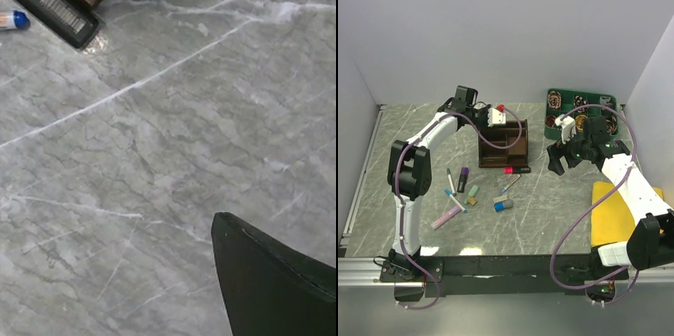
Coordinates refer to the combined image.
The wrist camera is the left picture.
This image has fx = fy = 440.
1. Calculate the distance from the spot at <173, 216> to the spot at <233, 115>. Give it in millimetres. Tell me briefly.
That's roughly 80 millimetres.
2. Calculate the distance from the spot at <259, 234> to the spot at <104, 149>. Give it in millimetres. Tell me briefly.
That's roughly 196 millimetres.
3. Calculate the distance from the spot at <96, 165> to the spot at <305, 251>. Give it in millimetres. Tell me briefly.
That's roughly 157 millimetres.
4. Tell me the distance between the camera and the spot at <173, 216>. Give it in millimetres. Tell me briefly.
That's 311 millimetres.
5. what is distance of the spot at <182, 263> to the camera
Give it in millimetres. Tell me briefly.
The spot at <182, 263> sits about 315 millimetres away.
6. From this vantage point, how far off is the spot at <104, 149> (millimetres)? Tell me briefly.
Maybe 304 millimetres.
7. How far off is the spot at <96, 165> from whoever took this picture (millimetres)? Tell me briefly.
Close to 304 millimetres.
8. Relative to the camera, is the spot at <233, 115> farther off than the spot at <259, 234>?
Yes
